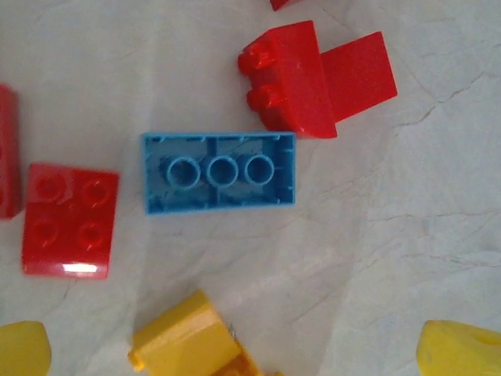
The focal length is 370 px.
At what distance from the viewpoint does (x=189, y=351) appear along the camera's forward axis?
0.160 metres

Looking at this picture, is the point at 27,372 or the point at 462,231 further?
the point at 462,231

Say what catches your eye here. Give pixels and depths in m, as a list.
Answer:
- upside-down blue brick (219, 172): 0.154 m

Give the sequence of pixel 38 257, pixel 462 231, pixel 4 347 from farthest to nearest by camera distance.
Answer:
1. pixel 462 231
2. pixel 38 257
3. pixel 4 347

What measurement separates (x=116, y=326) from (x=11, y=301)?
4.5 cm

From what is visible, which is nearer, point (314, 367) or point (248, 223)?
point (248, 223)

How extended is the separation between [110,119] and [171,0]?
5.7 cm

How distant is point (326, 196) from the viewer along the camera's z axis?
19.5 centimetres

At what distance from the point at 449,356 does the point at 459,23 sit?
19.6 centimetres

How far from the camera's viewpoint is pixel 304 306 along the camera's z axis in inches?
7.77

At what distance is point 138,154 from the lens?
159 millimetres

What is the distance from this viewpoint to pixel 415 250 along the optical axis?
0.220m

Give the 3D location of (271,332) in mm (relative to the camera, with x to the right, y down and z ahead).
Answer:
(11, 75, 192)

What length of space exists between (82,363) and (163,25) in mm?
153

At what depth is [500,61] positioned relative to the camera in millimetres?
226

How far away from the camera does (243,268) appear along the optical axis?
183 mm

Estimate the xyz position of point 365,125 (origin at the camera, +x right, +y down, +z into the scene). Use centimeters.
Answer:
(6.0, -3.2, 19.8)

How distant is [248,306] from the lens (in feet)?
0.609
